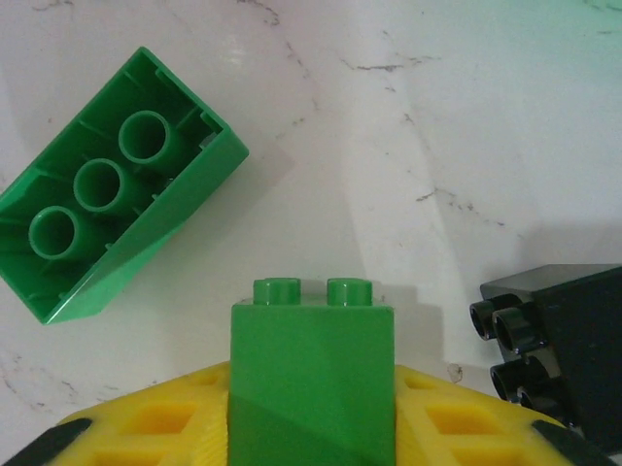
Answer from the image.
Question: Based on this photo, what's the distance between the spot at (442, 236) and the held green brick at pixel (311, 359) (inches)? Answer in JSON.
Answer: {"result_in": 2.1}

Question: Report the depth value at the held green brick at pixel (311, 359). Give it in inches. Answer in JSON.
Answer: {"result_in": 2.9}

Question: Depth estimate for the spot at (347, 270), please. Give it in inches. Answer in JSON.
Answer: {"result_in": 4.2}

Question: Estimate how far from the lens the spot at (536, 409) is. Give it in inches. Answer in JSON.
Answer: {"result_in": 2.9}

